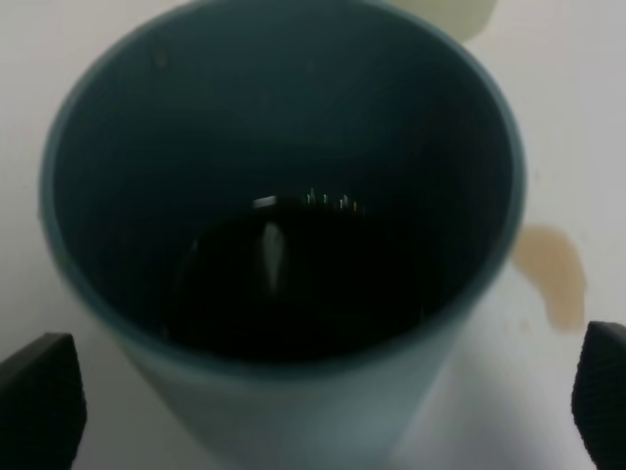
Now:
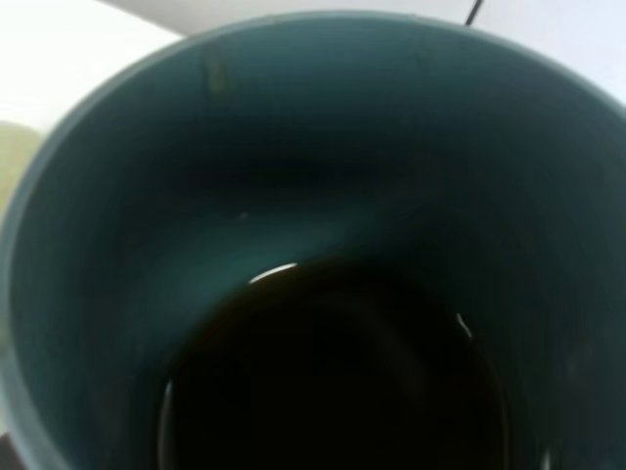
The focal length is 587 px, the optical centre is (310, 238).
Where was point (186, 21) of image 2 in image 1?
out of view
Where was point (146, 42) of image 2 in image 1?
out of view
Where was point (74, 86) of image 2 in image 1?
out of view
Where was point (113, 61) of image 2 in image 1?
out of view
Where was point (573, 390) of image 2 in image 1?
on the gripper
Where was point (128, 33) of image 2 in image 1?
out of view
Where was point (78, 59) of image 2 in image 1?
out of view
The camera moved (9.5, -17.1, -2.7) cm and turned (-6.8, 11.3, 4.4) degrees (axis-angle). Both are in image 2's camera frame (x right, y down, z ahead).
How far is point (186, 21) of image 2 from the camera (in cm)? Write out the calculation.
In image 1: out of view, so can't triangulate
Estimated depth ≈ 36.9 cm
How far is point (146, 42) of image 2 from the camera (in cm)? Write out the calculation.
In image 1: out of view, so can't triangulate
Estimated depth ≈ 35.1 cm
